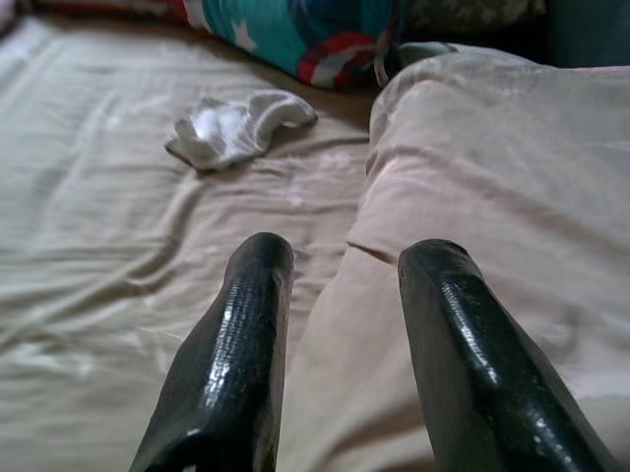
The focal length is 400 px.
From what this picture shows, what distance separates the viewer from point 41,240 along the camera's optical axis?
0.408 metres

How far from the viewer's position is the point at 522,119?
405 mm

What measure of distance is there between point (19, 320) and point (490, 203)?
40.1cm

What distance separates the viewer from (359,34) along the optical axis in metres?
0.587

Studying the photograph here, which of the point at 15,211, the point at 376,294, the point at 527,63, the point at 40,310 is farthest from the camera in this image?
the point at 527,63

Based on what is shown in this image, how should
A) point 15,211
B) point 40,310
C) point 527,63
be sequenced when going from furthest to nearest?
point 527,63 → point 15,211 → point 40,310

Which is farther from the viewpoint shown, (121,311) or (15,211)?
(15,211)

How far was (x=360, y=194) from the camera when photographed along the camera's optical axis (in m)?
0.499

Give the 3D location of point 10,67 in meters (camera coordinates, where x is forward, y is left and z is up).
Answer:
(0.683, 0.542, 0.295)

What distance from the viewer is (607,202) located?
29.2 centimetres

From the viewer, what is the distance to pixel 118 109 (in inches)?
23.89

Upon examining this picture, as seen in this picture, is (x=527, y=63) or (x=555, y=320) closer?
(x=555, y=320)

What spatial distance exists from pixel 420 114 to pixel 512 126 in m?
0.094

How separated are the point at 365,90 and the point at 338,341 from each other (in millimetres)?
529

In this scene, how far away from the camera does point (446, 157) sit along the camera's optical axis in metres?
0.351

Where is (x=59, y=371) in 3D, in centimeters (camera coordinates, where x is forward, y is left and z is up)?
(30.7, 20.5, -10.5)

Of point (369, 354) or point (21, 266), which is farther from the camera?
point (21, 266)

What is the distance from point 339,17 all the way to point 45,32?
638 mm

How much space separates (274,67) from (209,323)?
721mm

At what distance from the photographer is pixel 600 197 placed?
298 mm

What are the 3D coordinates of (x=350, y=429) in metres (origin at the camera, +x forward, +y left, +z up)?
(0.172, -0.012, -0.083)

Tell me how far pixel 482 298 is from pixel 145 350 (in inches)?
12.62

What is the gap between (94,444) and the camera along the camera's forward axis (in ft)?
0.884
